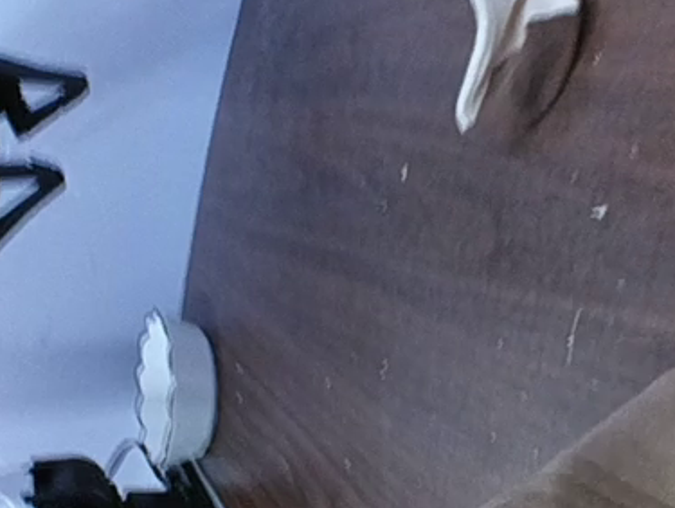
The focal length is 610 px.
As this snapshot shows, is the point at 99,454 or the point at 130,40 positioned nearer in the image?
the point at 130,40

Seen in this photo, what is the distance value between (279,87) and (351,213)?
0.172 m

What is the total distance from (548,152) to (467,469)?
0.130 metres

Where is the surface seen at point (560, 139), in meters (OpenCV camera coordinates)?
(0.081, -0.041, 0.209)

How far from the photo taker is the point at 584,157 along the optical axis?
0.652 feet

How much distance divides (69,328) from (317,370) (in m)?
0.412

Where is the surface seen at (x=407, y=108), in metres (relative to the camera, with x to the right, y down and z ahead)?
(0.035, -0.073, 0.301)

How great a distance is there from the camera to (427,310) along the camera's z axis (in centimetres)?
26.8

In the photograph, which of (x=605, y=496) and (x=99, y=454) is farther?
(x=99, y=454)

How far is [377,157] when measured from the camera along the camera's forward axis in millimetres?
322

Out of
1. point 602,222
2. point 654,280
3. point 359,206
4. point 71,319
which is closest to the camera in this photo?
point 654,280

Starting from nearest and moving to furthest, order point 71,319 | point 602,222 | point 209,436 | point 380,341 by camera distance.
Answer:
point 602,222 < point 380,341 < point 209,436 < point 71,319

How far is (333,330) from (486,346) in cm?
12.5

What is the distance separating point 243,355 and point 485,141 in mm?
282

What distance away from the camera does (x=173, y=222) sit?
67.5 cm

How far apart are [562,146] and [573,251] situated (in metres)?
0.039

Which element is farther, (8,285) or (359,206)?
(8,285)

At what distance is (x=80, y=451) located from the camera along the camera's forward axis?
26.47 inches

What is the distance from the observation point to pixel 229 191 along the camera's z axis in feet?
1.745

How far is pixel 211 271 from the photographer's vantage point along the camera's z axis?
552 millimetres

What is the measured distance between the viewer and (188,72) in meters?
0.651

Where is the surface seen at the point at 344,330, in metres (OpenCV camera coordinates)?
(0.004, 0.042, 0.332)

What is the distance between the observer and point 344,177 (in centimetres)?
34.9
